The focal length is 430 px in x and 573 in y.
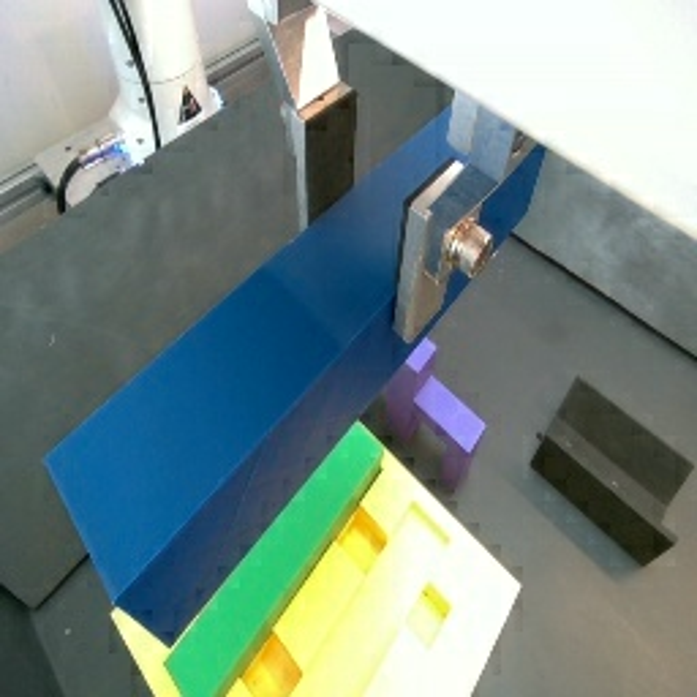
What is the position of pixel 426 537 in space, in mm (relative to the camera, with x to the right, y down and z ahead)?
(73, 119, 362)

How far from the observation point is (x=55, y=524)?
0.371 meters

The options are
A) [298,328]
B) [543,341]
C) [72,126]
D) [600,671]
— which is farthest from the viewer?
[72,126]

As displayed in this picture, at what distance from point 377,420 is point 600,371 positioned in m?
0.274

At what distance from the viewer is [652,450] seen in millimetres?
423

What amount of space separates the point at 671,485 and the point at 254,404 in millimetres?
466

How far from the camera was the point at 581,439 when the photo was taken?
453 millimetres

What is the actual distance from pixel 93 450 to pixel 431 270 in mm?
102

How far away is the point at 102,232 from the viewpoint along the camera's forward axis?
0.399 meters

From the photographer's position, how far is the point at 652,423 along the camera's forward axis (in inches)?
18.52

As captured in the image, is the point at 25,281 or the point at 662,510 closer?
the point at 25,281

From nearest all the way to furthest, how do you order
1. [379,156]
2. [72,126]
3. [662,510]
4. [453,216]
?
[453,216]
[662,510]
[379,156]
[72,126]

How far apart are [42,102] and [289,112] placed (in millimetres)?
787

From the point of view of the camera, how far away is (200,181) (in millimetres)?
451

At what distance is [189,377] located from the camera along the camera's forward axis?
0.417 ft

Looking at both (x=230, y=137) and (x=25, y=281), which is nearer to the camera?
(x=25, y=281)

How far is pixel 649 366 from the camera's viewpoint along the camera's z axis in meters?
0.508

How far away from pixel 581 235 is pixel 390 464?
1.252ft

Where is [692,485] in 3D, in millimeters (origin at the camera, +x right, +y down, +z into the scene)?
(364, 104, 436)

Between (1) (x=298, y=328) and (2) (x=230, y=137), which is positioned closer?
(1) (x=298, y=328)

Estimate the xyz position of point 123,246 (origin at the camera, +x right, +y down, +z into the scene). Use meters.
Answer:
(-0.209, -0.076, 0.410)

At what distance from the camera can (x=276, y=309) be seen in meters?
0.141

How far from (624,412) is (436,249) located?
416 millimetres
